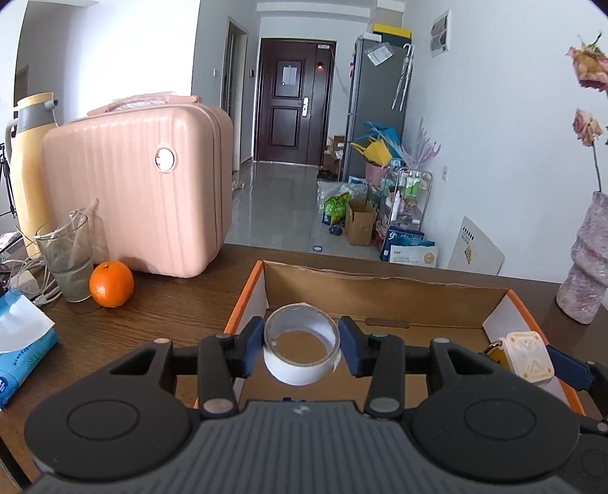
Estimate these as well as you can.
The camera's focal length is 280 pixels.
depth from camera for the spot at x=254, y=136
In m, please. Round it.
4.34m
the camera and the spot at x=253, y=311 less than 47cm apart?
Yes
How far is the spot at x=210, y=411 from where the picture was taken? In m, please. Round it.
0.06m
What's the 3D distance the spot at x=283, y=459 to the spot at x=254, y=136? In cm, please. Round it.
478cm
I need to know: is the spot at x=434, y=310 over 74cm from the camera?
No
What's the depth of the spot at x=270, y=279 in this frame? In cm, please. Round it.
33cm
